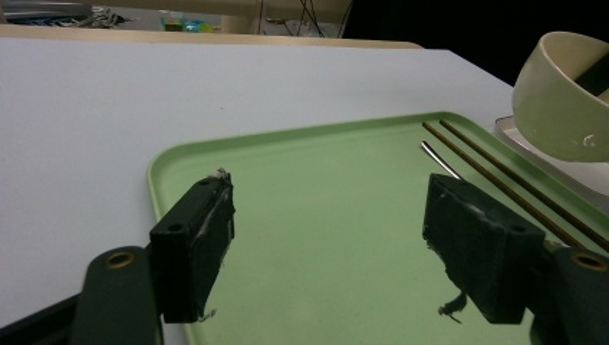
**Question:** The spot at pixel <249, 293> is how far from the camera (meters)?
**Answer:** 0.175 m

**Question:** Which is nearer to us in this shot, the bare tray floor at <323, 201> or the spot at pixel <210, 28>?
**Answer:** The bare tray floor at <323, 201>

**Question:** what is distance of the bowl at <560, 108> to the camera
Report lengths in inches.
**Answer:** 9.2 in

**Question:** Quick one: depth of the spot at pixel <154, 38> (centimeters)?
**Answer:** 45.0 cm

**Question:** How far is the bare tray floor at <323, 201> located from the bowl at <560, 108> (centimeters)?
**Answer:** 19.2 cm

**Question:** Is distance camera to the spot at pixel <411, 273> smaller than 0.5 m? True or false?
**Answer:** True

